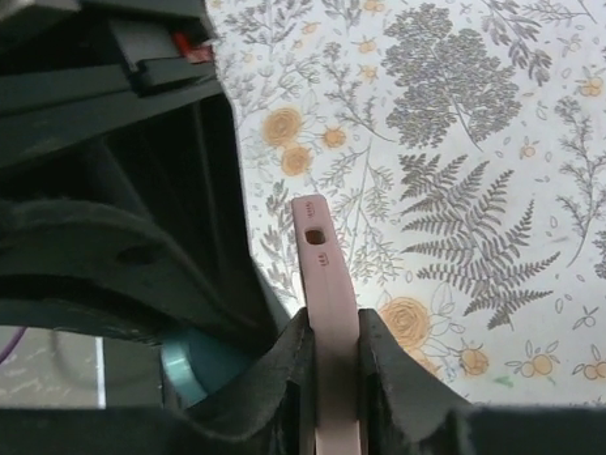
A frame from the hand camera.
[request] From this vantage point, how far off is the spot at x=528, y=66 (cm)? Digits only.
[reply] 39.8
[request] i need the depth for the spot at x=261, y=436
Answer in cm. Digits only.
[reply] 6.0
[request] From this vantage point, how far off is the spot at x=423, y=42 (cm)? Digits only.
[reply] 44.6
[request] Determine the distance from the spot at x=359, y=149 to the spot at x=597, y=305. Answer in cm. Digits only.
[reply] 21.8
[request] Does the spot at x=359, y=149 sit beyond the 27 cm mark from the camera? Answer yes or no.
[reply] Yes.
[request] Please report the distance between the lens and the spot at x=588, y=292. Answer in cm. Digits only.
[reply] 32.4
